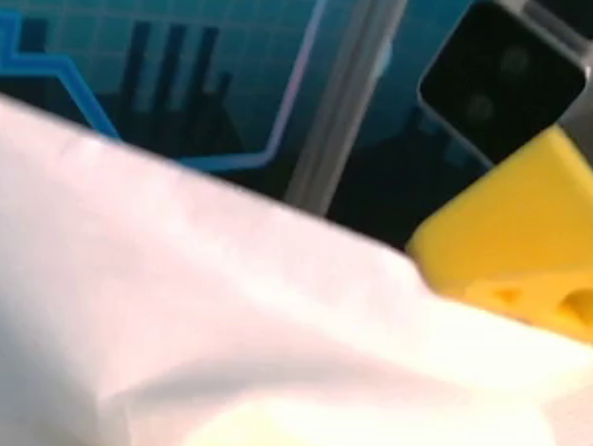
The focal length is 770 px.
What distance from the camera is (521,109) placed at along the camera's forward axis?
232mm

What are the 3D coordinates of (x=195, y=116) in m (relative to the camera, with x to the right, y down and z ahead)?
(-0.103, -0.107, 0.767)

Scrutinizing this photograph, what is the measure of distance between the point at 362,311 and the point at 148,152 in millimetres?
627

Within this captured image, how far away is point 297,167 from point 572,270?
0.811 metres

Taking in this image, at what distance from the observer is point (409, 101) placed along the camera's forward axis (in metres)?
0.887

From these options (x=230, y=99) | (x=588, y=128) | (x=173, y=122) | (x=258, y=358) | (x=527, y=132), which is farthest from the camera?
(x=230, y=99)

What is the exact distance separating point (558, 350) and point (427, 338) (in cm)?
2.9

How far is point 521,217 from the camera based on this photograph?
155 millimetres

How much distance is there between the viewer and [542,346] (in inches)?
6.05

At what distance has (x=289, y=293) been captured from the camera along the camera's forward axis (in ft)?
0.449

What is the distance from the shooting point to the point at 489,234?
15.5 centimetres

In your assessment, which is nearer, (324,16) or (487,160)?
(487,160)

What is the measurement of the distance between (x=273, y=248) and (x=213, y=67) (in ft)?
2.094

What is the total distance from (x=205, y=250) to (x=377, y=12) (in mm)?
791

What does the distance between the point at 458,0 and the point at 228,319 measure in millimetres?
773

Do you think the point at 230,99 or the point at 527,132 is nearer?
the point at 527,132

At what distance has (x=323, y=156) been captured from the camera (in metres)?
0.941

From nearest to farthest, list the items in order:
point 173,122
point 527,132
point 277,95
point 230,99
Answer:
1. point 527,132
2. point 173,122
3. point 230,99
4. point 277,95

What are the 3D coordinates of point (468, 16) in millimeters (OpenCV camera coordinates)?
(49, -60, 234)

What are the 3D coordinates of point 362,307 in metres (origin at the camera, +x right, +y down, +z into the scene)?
(0.011, 0.015, 0.141)

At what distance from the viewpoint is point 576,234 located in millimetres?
150

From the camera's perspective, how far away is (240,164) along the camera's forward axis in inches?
33.93

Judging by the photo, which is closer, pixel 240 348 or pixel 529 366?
pixel 240 348
